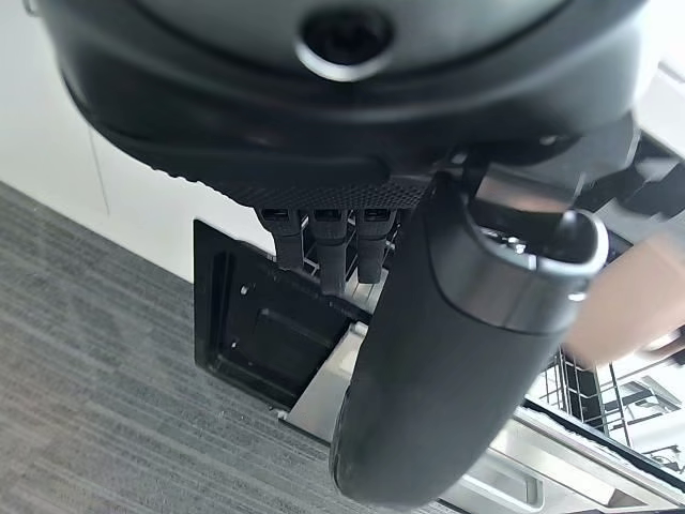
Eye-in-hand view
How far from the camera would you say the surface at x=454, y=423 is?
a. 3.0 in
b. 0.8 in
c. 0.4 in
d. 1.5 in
a. 3.0 in

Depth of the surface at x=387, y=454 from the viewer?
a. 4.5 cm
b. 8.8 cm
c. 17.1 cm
b. 8.8 cm

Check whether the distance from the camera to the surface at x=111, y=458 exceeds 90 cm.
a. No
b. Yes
a. No

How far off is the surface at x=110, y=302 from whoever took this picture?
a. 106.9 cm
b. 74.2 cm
b. 74.2 cm

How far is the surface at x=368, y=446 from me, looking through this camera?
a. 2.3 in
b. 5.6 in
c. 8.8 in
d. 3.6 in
d. 3.6 in

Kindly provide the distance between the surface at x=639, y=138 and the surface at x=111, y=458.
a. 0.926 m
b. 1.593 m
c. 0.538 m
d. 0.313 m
a. 0.926 m

